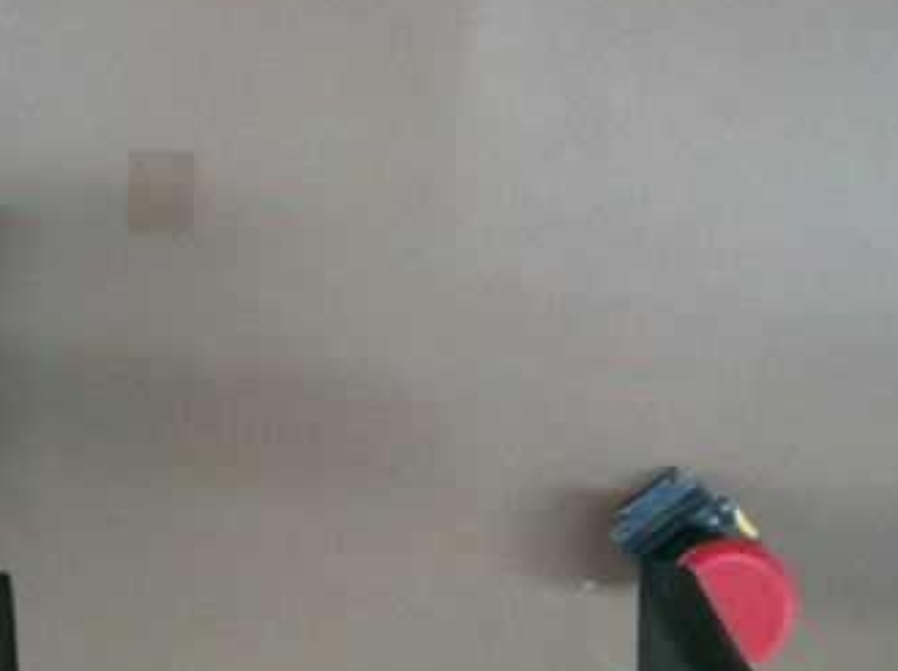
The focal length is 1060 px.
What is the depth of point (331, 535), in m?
0.387
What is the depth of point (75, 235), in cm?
38.2
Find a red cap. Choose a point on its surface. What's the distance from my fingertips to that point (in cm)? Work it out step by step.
Where the fingertips would meet: at (332, 594), depth: about 16.4 cm
Red cap: at (746, 579), depth: about 31.2 cm
Forward = object depth - fingertip depth = 31.2 - 16.4 = 14.8 cm
Right of the fingertips: about 11.3 cm
Down from the fingertips: about 5.2 cm
Straight-line distance = sqrt(forward^2 + right^2 + down^2) = sqrt(14.8^2 + 11.3^2 + 5.2^2) = 19.3 cm
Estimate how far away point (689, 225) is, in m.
0.385
